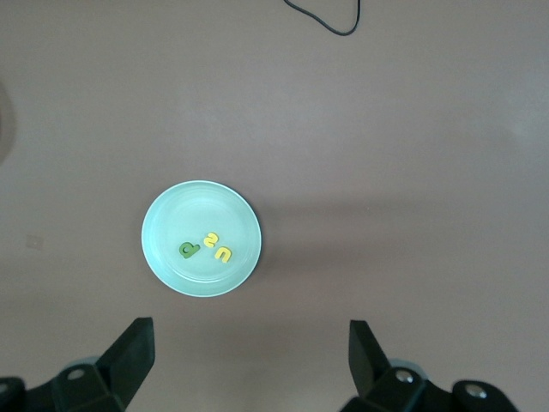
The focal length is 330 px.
The lateral correction needed for the blue plate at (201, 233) is to the left.
